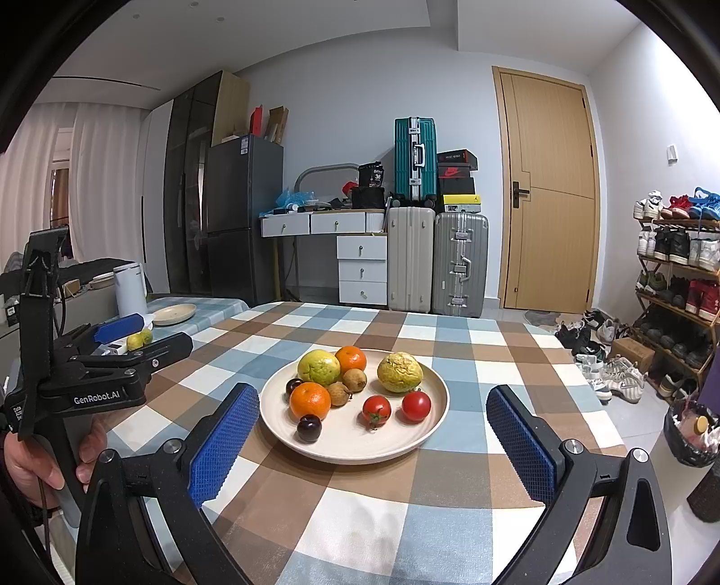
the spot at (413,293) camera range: 2.19m.
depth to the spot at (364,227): 2.13m.
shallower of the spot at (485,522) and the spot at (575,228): The spot at (485,522).
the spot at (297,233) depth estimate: 2.26m.
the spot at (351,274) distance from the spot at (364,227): 0.41m.
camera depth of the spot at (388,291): 2.24m.
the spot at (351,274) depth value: 2.27m.
